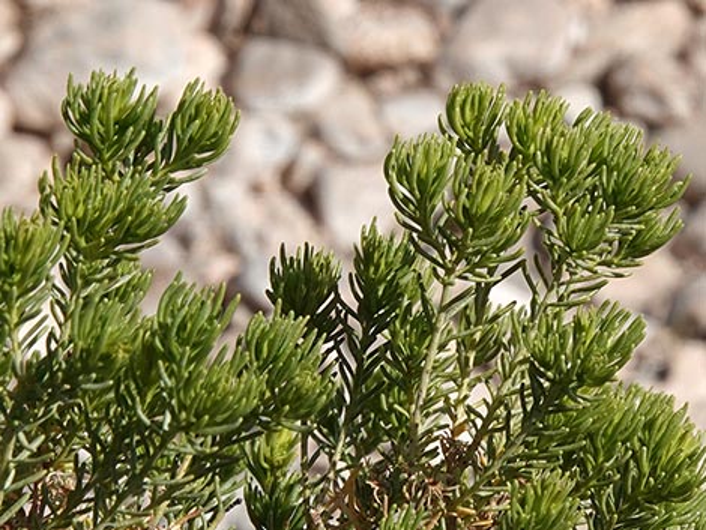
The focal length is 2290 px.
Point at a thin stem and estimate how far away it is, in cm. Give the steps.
Location: (428, 368)
Opposite edges: (412, 457), (449, 278)
Apparent size = √((449 - 412)² + (457 - 278)²) = 183 px
Physical size ≈ 5.0 cm
Distance from the camera = focal length · physical size / apparent size = 2290 · 5.0 / 183 = 62.6 cm
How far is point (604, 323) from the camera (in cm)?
61.8
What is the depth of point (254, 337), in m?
0.607
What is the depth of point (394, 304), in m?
0.640
